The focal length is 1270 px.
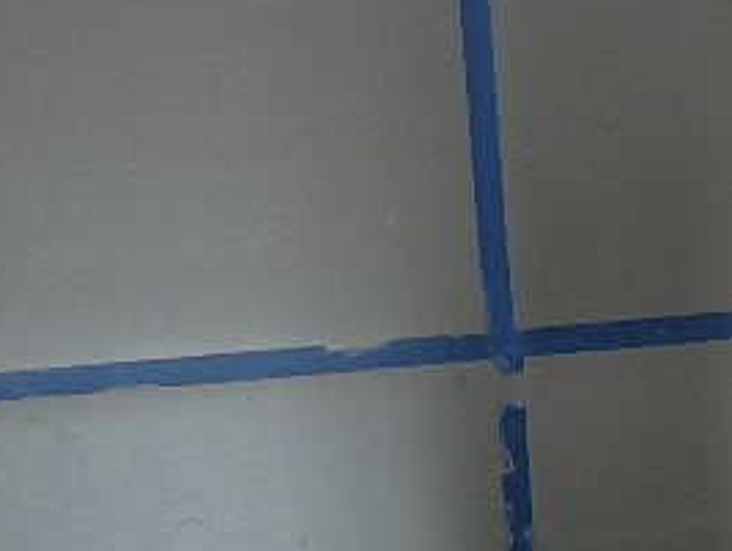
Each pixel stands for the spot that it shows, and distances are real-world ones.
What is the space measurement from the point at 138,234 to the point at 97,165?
0.089 ft

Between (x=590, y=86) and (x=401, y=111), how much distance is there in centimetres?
6.6

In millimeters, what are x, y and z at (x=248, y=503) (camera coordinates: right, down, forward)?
(-43, 82, 454)

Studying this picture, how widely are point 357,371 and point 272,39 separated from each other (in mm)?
118

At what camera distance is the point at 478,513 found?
45.2cm

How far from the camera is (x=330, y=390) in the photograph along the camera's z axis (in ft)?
1.482

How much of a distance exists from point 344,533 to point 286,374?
6.1 centimetres

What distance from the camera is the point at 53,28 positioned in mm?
448

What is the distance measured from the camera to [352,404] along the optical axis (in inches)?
17.78

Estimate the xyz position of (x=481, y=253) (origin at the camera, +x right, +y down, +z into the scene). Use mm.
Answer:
(40, -8, 448)

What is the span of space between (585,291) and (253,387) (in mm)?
122

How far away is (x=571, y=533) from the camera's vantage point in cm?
45.2

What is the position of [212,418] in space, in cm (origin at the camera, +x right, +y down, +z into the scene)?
(-5.5, 5.1, 45.3)

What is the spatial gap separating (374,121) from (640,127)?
0.092 m

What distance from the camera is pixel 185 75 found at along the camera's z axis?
1.470ft

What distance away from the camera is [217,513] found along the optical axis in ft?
1.491

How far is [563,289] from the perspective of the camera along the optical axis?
44.8cm

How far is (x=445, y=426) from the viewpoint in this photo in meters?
0.451
